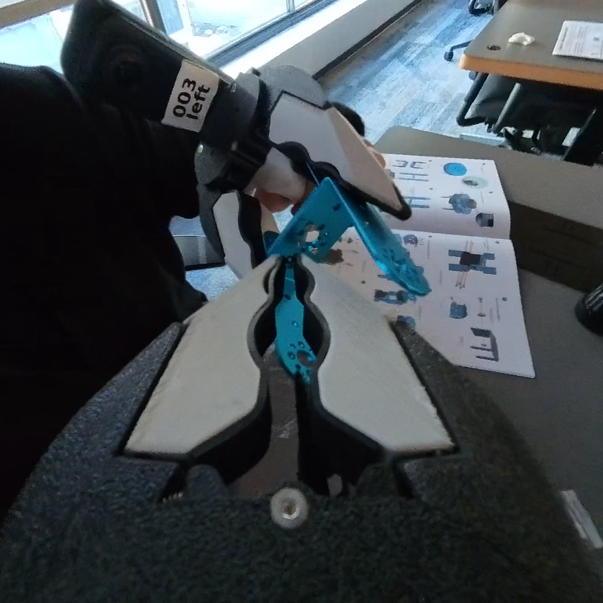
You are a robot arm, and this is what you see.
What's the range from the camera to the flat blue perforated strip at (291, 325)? 15.7 centimeters
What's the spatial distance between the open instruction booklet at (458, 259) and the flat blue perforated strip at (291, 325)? 39.0 centimeters
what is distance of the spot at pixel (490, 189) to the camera 54.8 centimeters
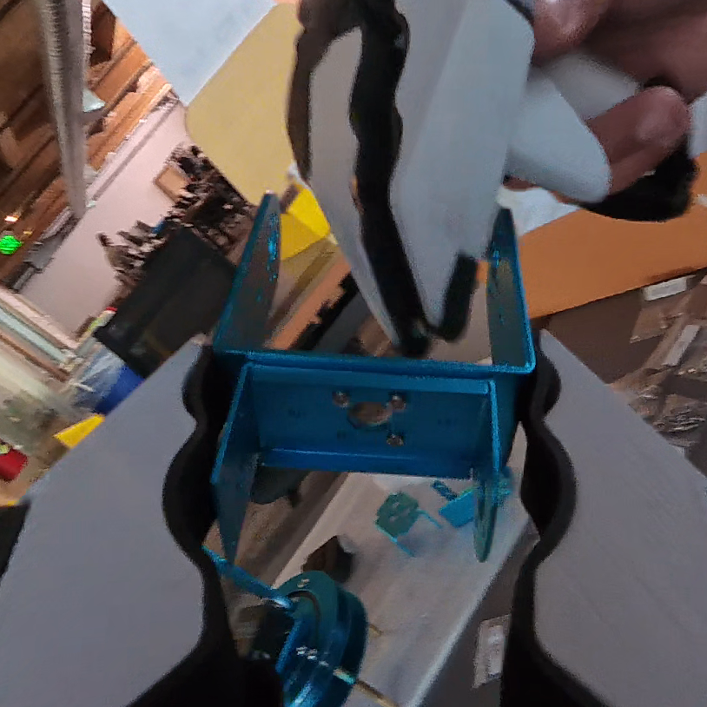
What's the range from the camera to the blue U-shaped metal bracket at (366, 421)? 12.6 centimeters
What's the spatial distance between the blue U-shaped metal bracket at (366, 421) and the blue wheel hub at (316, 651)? 34.3 centimeters
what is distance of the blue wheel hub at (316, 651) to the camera 42.1 centimeters
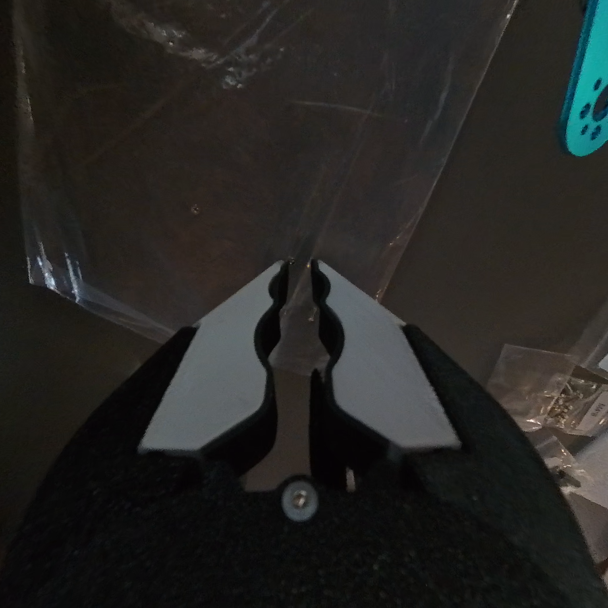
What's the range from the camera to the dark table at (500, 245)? 15.5 centimeters
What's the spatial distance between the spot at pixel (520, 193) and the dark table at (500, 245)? 2.4 centimeters
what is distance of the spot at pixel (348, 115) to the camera 13.0 centimeters
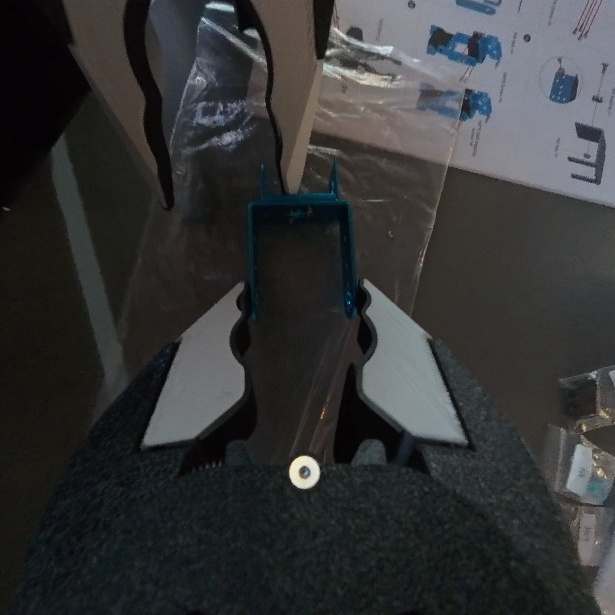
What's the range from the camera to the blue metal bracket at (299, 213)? 15.0 centimeters
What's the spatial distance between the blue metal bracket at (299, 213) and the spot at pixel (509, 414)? 19.5 centimeters
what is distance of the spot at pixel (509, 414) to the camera 17.8 centimeters
